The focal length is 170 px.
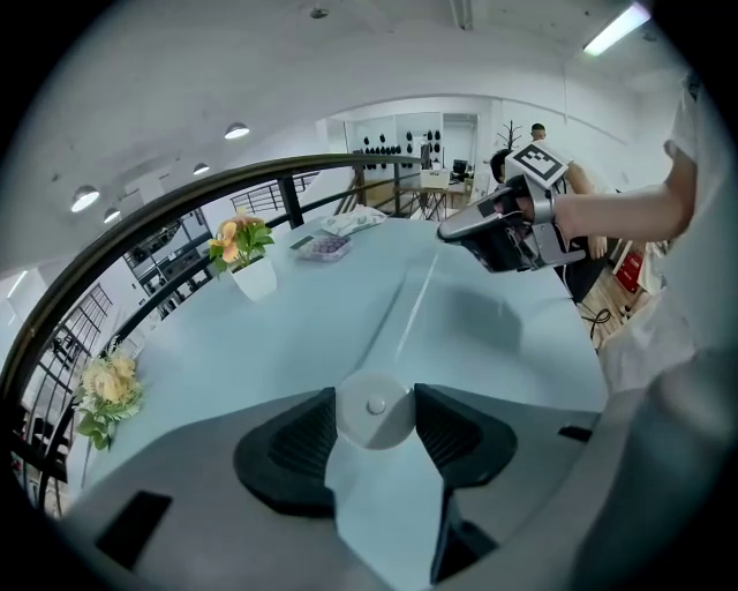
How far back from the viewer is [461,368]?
164mm

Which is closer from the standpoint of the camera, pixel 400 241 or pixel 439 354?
pixel 439 354

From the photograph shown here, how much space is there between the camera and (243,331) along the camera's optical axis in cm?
22.6

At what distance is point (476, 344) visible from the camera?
0.603 feet

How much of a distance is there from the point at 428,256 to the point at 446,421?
327 mm

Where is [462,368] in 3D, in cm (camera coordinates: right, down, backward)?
(9.4, 7.3, -16.3)

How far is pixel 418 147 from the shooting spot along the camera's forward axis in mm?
3341

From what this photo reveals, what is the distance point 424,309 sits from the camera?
0.768ft

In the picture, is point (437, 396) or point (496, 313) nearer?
point (437, 396)

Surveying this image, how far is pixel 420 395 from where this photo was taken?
8.7cm

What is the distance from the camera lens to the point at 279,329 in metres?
0.225

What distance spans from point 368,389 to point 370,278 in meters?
0.224

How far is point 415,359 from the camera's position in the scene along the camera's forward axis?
179 millimetres

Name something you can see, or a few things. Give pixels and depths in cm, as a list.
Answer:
- small round pale tape measure (375, 414): 8.8 cm

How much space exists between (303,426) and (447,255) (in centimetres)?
37.1

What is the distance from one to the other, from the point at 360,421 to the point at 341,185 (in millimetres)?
3657

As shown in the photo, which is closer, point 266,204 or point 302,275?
point 302,275

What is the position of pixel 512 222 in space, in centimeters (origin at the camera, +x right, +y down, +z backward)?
(17.8, -9.9, -17.8)
